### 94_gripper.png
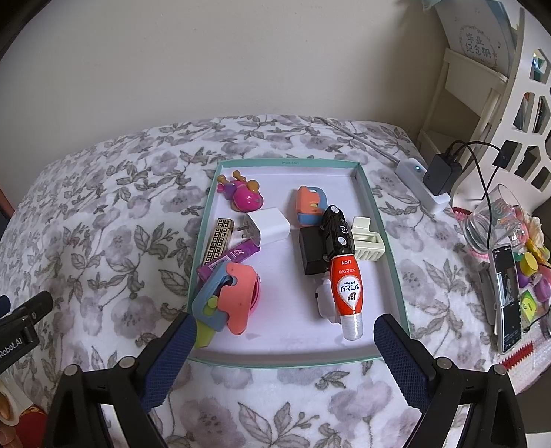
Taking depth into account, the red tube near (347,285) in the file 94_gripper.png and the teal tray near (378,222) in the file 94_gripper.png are 13.8 centimeters apart.
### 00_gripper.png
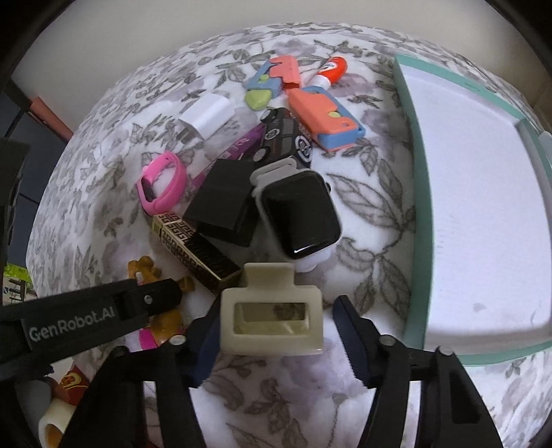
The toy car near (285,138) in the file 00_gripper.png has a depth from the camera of 12.1 centimeters.
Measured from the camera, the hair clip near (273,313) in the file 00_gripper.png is 12.1 centimeters away.
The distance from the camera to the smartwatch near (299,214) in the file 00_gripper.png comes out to 10.0 centimeters.
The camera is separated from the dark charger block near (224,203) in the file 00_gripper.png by 12.2 centimeters.
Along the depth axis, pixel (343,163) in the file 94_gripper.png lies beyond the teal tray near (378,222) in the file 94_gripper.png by 7.5 centimeters.
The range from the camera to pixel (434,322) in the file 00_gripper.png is 10.2 centimeters.
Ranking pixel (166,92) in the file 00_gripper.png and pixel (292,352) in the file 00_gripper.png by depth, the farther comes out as pixel (166,92) in the file 00_gripper.png.
